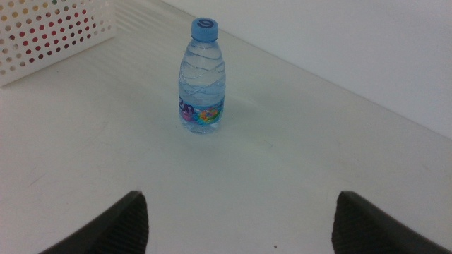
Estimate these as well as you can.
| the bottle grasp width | 62 millimetres. |
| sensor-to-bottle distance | 408 millimetres. |
